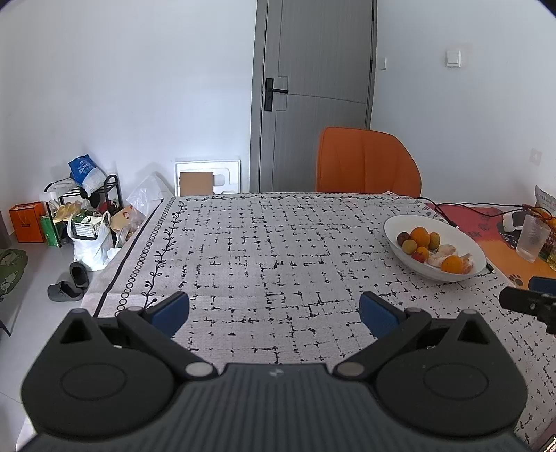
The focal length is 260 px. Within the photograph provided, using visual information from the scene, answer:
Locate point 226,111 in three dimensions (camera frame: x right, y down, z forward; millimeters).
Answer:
(-333, -813, 1578)

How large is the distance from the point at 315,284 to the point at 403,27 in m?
1.728

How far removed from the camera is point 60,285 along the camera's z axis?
3.717ft

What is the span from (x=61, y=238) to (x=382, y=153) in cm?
228.2

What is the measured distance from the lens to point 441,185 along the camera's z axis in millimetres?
1112

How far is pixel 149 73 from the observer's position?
1.352m

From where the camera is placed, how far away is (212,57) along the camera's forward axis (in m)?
1.381

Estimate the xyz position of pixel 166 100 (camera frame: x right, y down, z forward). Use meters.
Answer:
(-0.740, -0.890, 1.468)

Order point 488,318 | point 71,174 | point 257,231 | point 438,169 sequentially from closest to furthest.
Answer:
point 488,318 → point 257,231 → point 438,169 → point 71,174

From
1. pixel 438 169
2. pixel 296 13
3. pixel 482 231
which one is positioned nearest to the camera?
pixel 482 231

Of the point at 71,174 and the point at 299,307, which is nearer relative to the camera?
the point at 299,307

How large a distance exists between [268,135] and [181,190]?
714 mm

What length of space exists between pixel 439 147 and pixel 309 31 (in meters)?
1.155

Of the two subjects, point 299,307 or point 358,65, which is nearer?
point 299,307

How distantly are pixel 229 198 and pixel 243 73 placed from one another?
131.2cm

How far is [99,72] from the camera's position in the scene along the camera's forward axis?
1.240m

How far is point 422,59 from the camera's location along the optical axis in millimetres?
1044

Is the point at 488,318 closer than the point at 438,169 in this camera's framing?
Yes

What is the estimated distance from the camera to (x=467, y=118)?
0.850 meters

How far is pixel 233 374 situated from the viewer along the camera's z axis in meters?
0.056

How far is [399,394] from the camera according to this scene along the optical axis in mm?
46

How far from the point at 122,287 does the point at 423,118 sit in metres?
1.519

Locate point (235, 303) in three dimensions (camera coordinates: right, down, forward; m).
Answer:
(-0.050, 0.085, 0.303)
